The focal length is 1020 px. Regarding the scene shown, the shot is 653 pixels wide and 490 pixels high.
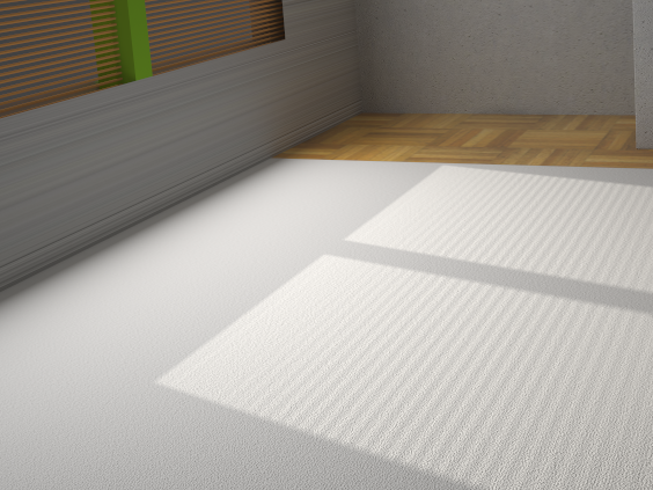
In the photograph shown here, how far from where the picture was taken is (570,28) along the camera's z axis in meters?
6.42

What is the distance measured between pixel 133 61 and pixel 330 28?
2184mm

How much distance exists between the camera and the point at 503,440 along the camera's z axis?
8.79 feet

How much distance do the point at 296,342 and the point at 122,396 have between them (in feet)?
1.92

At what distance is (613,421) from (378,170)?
117 inches

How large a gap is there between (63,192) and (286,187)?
1.31 metres

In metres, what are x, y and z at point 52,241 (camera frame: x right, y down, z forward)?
(-1.14, -0.02, 4.38)

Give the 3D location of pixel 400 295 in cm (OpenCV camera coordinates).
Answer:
(26, 18, 372)

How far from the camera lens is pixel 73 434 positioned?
2.93 m

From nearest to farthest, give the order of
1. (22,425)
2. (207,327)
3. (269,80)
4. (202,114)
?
1. (22,425)
2. (207,327)
3. (202,114)
4. (269,80)

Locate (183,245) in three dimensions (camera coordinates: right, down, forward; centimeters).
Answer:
(-62, -1, 452)

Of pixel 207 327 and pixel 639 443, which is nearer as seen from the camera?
pixel 639 443

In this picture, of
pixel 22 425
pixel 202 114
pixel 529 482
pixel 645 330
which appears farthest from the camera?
pixel 202 114

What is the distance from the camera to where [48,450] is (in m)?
2.86

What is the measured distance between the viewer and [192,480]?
264cm

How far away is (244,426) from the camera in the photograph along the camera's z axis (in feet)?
9.45

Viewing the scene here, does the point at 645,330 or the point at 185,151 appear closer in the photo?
the point at 645,330

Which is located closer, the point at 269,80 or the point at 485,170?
the point at 485,170

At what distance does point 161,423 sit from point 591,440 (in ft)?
3.81

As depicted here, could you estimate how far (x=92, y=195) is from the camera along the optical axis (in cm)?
458

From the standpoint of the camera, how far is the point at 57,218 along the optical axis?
14.4 feet

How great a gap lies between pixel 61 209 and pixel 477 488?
2.53m

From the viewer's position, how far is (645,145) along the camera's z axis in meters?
5.52
